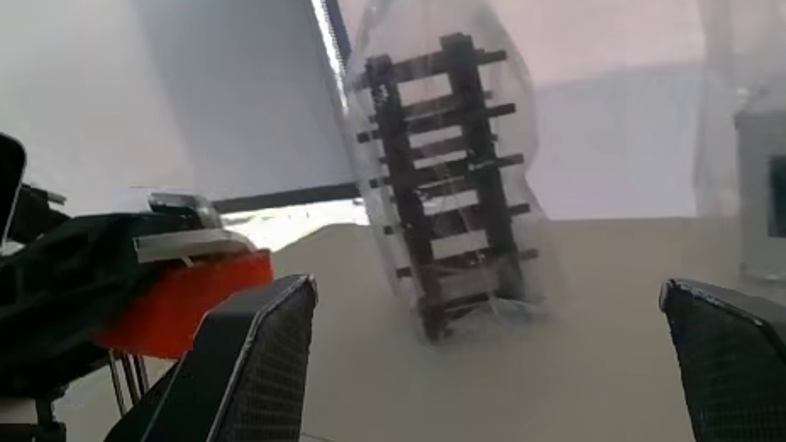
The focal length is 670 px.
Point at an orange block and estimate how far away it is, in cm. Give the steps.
Pixel: (163, 319)
Edges: (128, 351), (243, 254)
Size in pixels = sqrt((243 - 128)^2 + (351 - 254)^2) = 150 px
Physical size: about 3.7 cm
Distance from the camera = focal length * physical size / size in pixels = 670 * 3.7 / 150 = 16.5 cm
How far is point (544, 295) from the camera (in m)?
0.541
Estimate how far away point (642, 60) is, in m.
0.772
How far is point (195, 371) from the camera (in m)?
0.070
